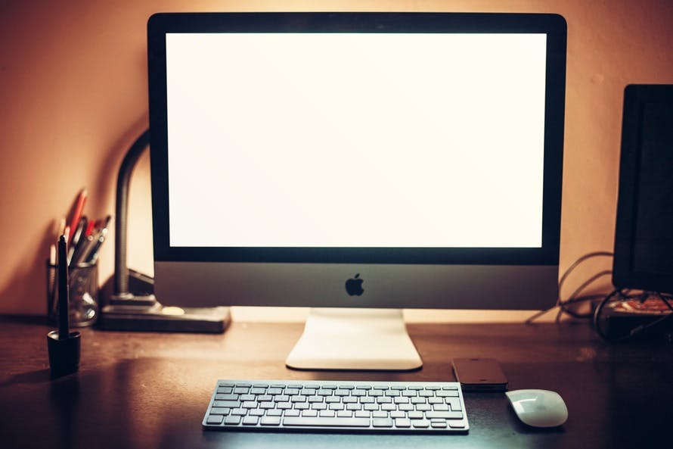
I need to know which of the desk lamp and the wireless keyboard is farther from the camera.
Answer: desk lamp
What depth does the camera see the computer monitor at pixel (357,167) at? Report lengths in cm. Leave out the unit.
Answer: 114.4
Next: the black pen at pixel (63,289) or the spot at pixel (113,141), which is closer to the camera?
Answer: black pen at pixel (63,289)
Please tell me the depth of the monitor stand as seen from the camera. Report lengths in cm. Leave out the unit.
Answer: 118.6
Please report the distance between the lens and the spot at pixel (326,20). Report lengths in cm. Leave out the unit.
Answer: 112.5
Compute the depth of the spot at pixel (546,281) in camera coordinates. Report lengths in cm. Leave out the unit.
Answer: 114.7
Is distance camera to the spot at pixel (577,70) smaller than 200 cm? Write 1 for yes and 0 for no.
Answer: 1
